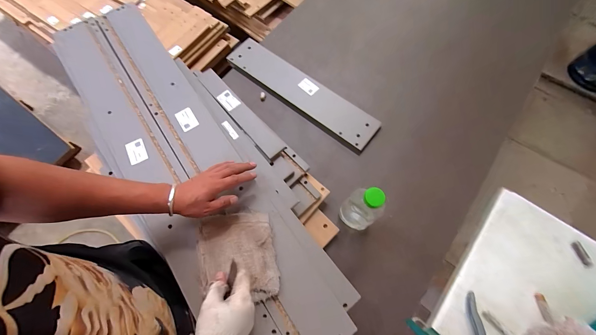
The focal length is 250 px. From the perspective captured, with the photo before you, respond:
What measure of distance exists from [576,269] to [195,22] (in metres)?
1.661

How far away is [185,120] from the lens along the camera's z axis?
0.627m

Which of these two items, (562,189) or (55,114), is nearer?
(562,189)

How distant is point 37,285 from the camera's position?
234mm

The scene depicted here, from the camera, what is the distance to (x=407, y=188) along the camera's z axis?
0.676m

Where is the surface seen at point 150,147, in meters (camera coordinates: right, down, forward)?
(-0.454, -0.061, 0.779)

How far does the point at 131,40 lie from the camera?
2.322ft

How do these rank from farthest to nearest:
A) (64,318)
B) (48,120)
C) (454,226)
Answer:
(48,120) → (454,226) → (64,318)

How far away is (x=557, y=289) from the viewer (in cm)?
46.9

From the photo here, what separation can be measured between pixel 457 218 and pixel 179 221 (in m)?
0.672

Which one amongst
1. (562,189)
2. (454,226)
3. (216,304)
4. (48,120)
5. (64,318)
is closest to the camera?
(64,318)

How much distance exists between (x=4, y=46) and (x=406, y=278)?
8.348 feet

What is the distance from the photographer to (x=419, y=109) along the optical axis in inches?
34.50

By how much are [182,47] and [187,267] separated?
3.979 ft

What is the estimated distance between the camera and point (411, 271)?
0.631 m

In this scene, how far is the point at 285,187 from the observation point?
24.18 inches

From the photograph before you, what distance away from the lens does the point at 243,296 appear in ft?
1.342

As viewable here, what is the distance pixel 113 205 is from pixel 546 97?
2.104 meters

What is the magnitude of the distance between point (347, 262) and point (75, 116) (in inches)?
69.50

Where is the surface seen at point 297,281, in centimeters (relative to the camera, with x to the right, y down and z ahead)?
(-0.2, 22.6, 50.0)

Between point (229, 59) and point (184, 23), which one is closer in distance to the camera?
point (229, 59)

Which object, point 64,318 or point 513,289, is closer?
point 64,318

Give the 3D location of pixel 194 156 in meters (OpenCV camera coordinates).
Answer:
(-0.250, -0.027, 0.613)
